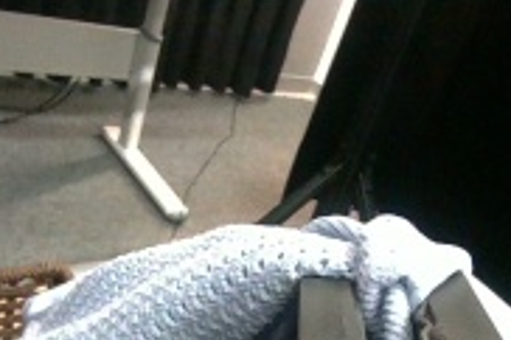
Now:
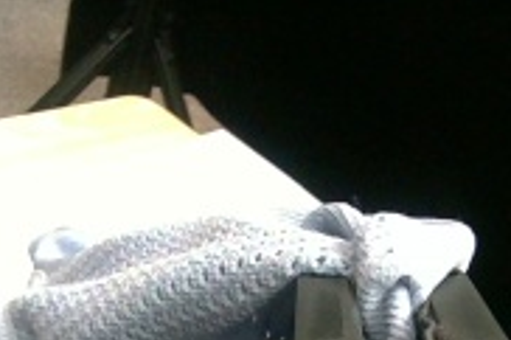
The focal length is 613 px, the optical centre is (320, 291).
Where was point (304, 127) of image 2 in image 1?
[478, 250]
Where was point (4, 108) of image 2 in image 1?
[235, 220]
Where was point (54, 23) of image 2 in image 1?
[272, 155]
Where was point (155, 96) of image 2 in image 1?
[353, 217]
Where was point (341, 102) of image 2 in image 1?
out of view
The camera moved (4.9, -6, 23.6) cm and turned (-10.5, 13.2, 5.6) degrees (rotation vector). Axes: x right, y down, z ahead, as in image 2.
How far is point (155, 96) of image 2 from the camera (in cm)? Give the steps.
Match in image 1: (353, 217)
Lens distortion: small
With the camera's turn undone = (353, 217) rotated by (10.5, -13.2, -5.6) degrees = (195, 101)
Parallax in x = 195 - 155 = 40 px
Pixels from centre = 195 - 320 = -125 px
Depth = (focal length * move right - pixels from centre * move ahead) / parallax = (613 * 4.9 - (-125) * 23.6) / 40 = (3003.7 - (-2950)) / 40 = 5953.7 / 40 = 148.8 cm
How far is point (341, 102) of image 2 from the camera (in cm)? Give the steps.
Match in image 1: out of view, so can't triangulate
Depth ≈ 128.2 cm
